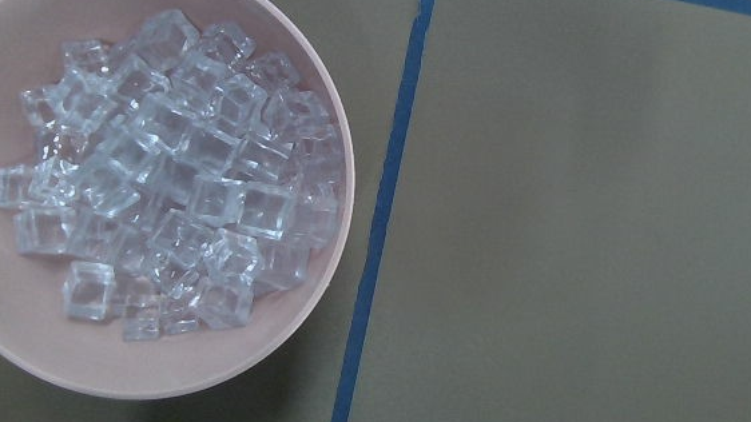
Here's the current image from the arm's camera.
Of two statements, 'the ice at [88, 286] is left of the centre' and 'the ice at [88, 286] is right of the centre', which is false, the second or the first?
The second
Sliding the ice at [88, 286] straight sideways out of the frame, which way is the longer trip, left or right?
Right
